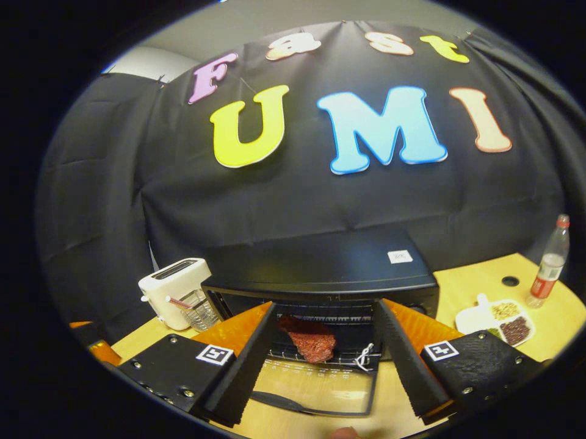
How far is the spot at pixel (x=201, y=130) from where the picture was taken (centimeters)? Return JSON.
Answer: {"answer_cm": 65.2}
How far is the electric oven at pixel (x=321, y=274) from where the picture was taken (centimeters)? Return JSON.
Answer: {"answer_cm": 22.3}
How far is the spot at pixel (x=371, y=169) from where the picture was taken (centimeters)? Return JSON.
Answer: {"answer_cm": 45.5}
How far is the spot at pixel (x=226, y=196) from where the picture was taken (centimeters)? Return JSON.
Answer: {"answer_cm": 62.7}
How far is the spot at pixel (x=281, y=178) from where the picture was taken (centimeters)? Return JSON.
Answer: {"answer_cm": 54.9}
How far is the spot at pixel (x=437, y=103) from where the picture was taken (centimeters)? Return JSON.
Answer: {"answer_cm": 35.2}
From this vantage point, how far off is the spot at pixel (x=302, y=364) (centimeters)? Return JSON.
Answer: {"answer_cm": 22.3}
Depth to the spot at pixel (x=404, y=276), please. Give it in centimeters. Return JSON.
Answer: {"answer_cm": 16.9}
